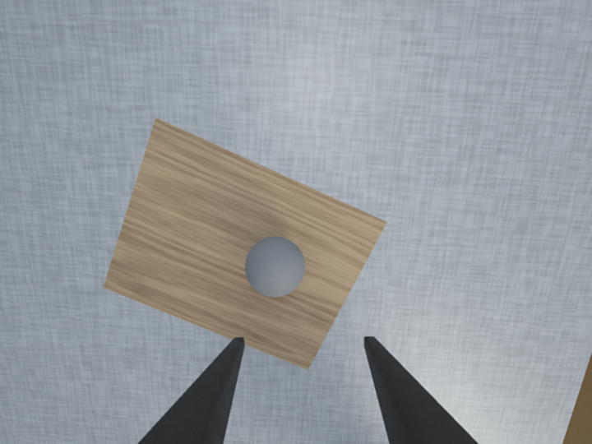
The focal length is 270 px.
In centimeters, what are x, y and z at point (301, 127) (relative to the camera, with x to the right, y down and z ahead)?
(0.6, -10.5, 29.8)

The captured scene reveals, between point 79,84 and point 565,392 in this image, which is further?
point 565,392

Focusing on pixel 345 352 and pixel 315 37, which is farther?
pixel 345 352

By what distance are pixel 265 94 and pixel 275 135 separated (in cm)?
4.4

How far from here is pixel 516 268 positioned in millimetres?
328

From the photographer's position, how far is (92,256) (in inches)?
13.27

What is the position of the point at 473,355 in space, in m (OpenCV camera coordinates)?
(0.236, 0.178, 0.355)

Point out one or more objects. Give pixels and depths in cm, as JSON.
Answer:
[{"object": "ball", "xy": [275, 266], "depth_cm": 26.5}]

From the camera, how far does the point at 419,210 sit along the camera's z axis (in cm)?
31.5

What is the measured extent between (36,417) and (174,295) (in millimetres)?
301

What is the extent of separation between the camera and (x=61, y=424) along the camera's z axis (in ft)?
1.297

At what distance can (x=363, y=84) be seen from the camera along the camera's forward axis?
0.943 ft

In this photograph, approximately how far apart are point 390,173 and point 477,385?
12.48 inches

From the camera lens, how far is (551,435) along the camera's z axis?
1.244ft

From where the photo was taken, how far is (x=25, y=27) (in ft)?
0.930

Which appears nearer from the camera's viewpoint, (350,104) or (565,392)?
(350,104)

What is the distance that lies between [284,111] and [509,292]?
1.159 ft

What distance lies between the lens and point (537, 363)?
35.5 centimetres
